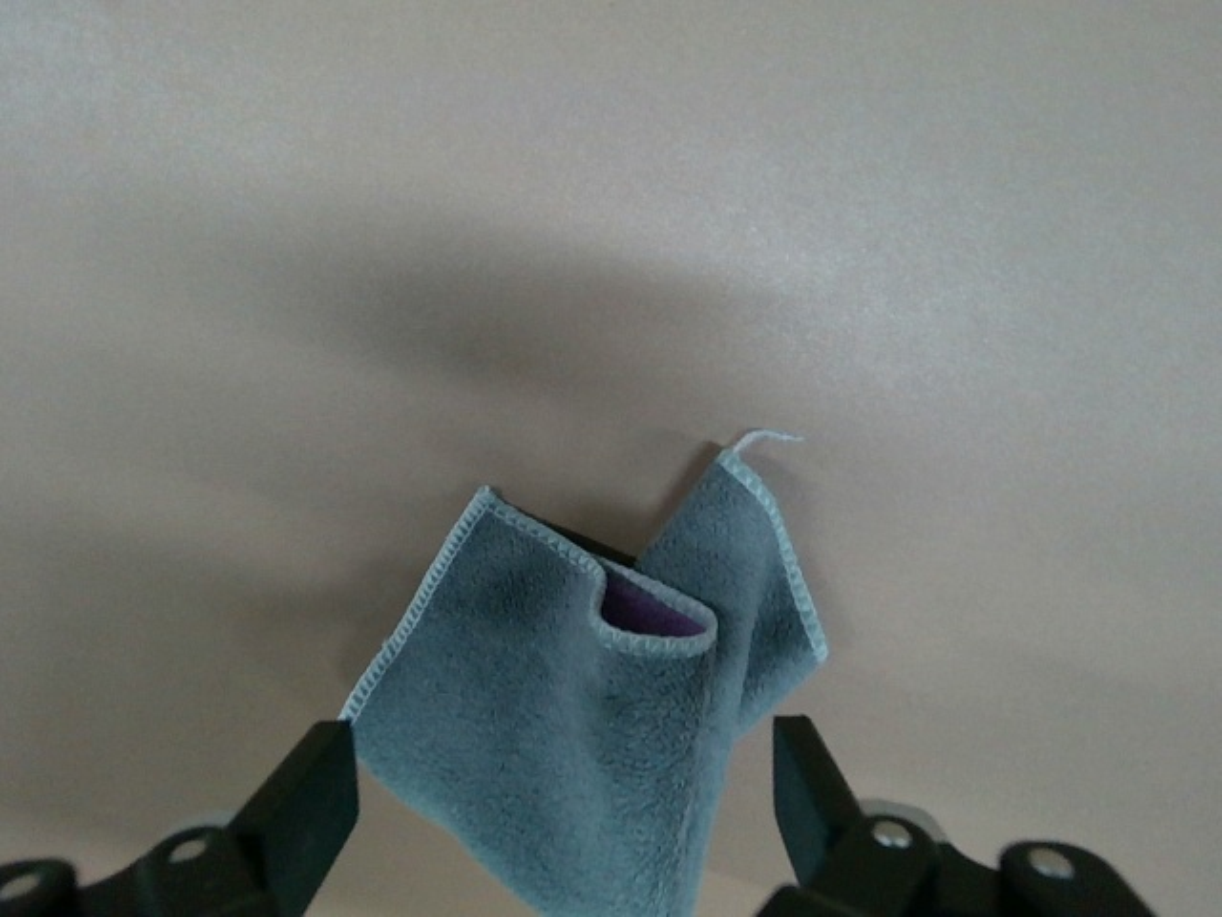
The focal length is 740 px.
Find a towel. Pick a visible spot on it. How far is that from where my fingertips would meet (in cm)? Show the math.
Where the fingertips would meet: at (566, 730), depth ≈ 16.4 cm
Towel: at (558, 698), depth ≈ 22.0 cm
Forward = object depth - fingertip depth = 22.0 - 16.4 = 5.6 cm
Right of the fingertips ≈ -0.6 cm
Down from the fingertips ≈ 1.1 cm
Distance = √(forward² + right² + down²) = √(5.6² + (-0.6)² + 1.1²) = 5.7 cm
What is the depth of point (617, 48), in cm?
21.4
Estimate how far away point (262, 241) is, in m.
0.235
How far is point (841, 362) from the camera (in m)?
0.227
